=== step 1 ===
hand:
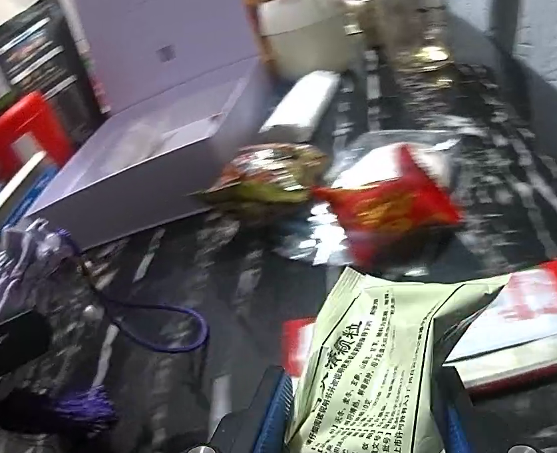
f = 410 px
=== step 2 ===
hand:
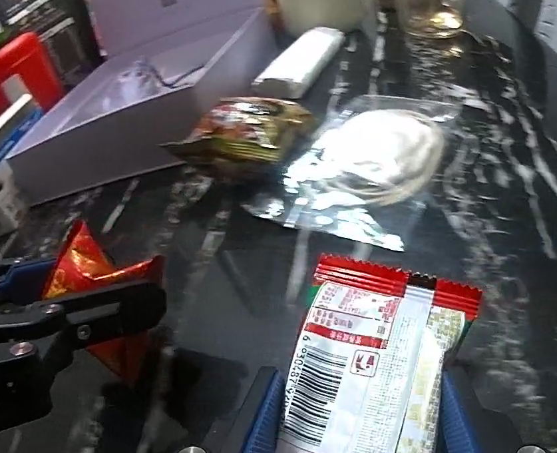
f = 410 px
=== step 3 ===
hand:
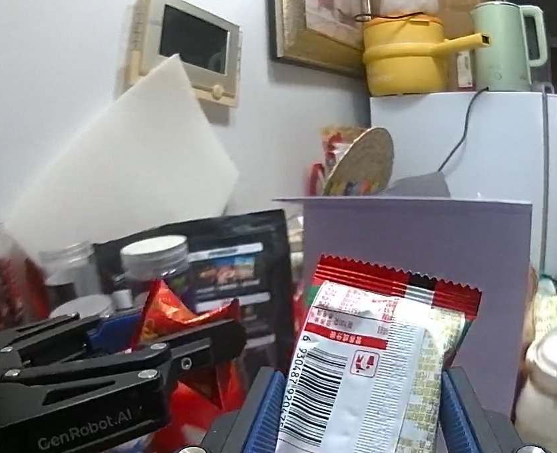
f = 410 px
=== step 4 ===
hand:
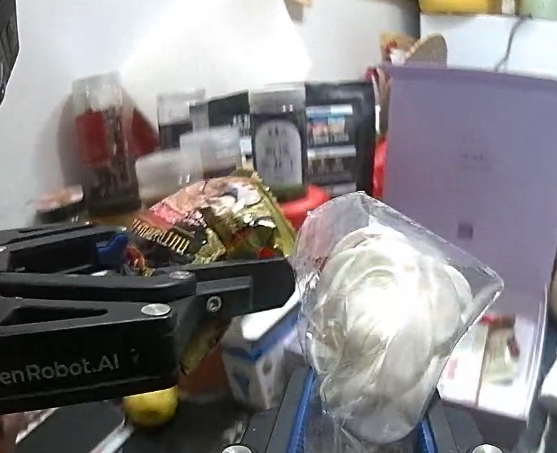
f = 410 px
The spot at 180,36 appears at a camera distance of 51.1 cm.
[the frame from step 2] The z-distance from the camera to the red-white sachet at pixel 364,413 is 10.5 cm.
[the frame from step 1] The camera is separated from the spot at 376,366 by 10.3 cm.
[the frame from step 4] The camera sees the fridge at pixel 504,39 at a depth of 90.3 cm.
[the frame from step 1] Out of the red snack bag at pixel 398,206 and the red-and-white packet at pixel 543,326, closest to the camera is the red-and-white packet.
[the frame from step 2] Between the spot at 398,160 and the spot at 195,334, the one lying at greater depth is the spot at 398,160.
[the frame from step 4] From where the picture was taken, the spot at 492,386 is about 33.8 cm away.
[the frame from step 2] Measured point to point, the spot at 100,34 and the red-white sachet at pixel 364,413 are 54.5 cm apart.
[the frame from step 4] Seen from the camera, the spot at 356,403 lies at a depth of 9.9 cm.
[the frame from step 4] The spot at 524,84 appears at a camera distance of 36.9 cm.
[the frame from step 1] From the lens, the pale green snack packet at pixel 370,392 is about 9.6 cm away.
